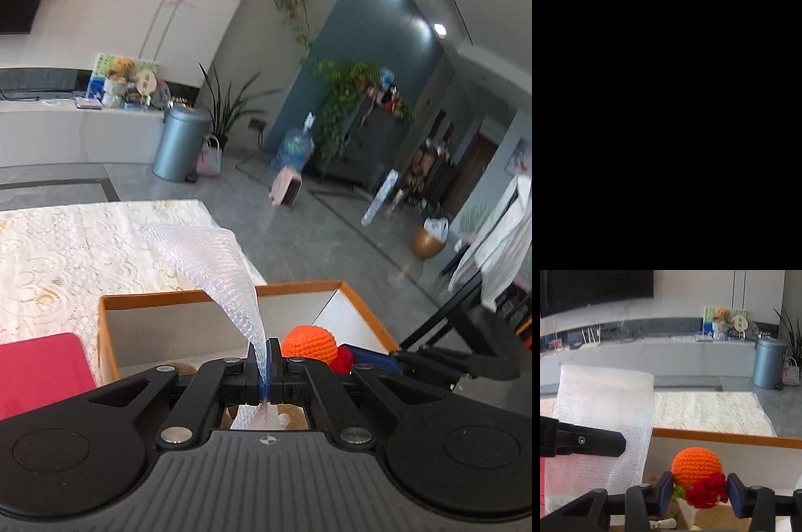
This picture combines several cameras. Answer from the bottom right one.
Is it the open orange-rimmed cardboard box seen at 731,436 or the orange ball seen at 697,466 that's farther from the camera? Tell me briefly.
It's the open orange-rimmed cardboard box.
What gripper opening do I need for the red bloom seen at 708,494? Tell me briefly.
27 mm wide.
